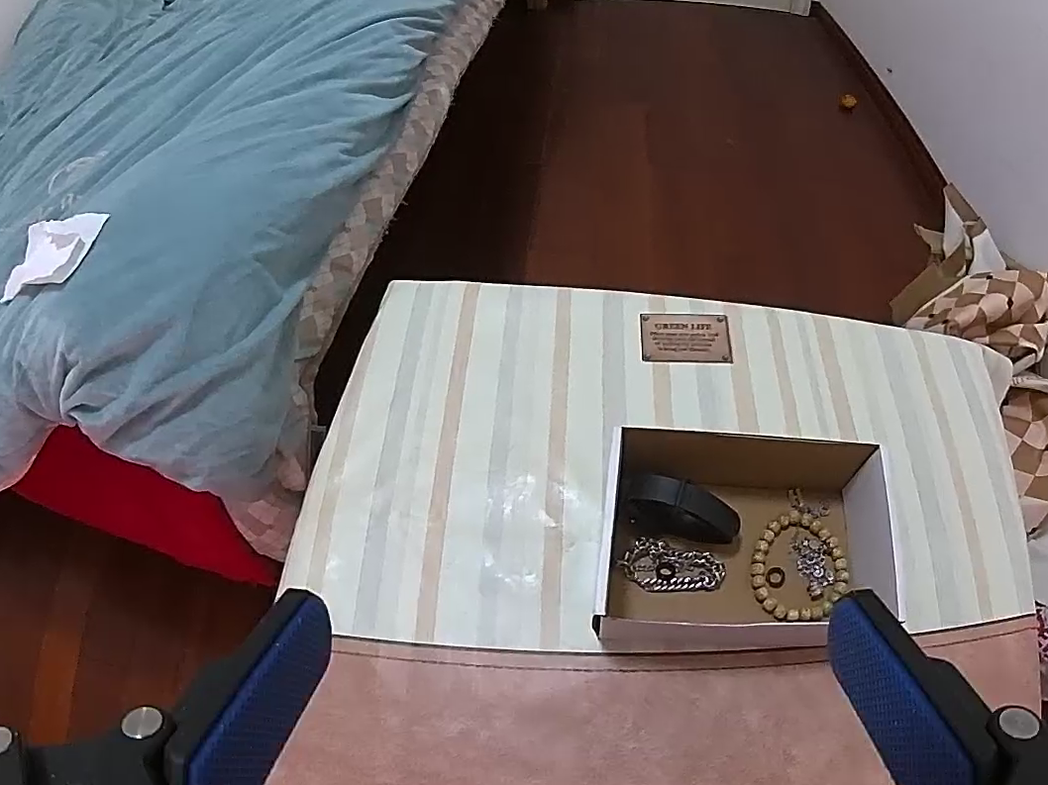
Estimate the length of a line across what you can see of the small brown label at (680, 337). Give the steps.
Physical size ~ 7.5 cm
Opposite edges: (640, 337), (729, 339)
Size in the image = sqrt((729 - 640)**2 + (339 - 337)**2) = 89 px
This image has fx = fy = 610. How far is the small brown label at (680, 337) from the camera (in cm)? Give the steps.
Depth = focal length * physical size / size in the image = 610 * 7.5 / 89 = 51.4 cm
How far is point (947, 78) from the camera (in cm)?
111.2
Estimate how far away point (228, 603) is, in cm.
81.7
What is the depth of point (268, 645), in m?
0.086
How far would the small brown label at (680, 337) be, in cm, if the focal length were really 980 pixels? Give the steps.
Depth = focal length * physical size / size in the image = 980 * 7.5 / 89 = 82.6 cm
